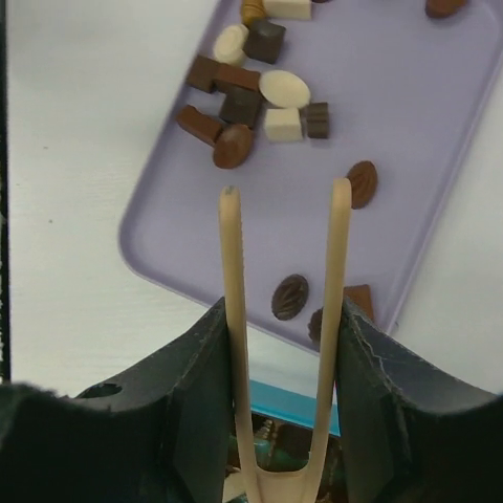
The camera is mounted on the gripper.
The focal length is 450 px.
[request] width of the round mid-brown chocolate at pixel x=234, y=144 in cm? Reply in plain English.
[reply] 2.6cm or so.
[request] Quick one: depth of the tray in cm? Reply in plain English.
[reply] Depth: 34.8cm.
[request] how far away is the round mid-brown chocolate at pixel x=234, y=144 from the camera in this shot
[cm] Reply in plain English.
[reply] The depth is 33.5cm.
